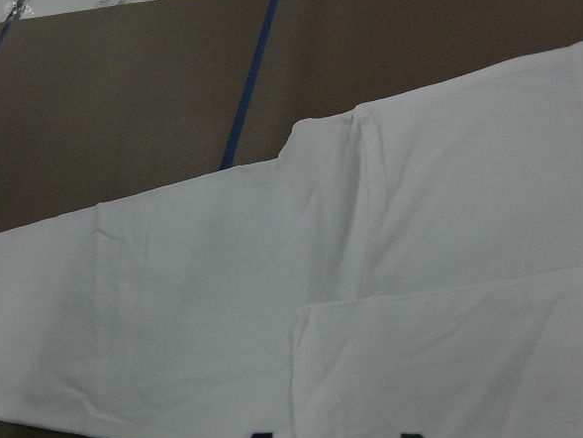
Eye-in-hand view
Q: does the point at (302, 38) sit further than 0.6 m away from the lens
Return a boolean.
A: false
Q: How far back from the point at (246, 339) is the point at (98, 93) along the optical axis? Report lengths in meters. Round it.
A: 0.17
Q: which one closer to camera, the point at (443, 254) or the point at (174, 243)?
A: point at (443, 254)
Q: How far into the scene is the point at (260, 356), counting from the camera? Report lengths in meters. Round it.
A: 0.30
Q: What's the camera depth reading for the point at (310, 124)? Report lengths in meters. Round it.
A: 0.37
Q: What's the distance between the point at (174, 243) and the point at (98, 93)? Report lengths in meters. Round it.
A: 0.22
